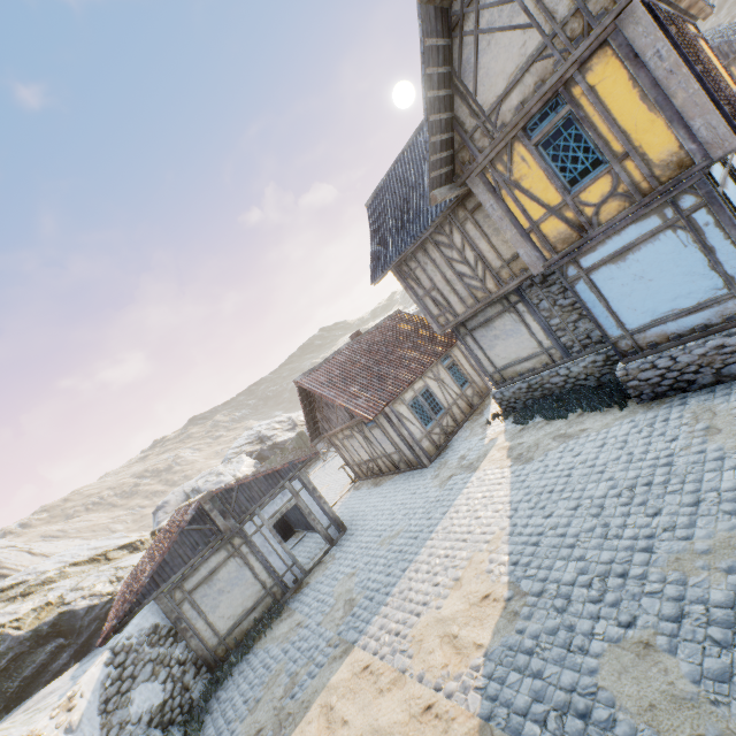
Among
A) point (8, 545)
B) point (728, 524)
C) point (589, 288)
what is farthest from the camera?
point (8, 545)

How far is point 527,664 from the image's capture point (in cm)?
530

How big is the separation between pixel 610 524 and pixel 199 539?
11.4 meters

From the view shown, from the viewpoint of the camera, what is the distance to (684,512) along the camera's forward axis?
575 cm

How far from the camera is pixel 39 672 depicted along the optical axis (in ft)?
54.1

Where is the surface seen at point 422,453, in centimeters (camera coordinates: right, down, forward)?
(217, 340, 1462)

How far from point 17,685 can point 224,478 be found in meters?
17.3

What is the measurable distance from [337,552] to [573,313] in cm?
1108

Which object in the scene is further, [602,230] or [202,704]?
[202,704]

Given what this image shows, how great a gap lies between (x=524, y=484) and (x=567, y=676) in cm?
472

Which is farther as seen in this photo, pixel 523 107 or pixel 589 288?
pixel 589 288

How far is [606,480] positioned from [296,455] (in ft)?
97.2

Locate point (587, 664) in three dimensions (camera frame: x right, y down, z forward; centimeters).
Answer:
(285, 386, 479)

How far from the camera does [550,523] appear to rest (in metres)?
7.45

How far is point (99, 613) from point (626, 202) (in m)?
26.1

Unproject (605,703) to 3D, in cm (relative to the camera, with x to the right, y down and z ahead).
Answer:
(278, 392, 431)

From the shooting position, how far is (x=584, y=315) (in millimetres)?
10562

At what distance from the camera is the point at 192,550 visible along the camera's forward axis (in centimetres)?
1170

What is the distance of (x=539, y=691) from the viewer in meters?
4.87

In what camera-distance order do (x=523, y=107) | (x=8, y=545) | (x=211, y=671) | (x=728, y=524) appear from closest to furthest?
(x=728, y=524), (x=523, y=107), (x=211, y=671), (x=8, y=545)

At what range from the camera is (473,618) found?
6.65 metres

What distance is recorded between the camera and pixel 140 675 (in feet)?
31.0

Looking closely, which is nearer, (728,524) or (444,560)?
(728,524)
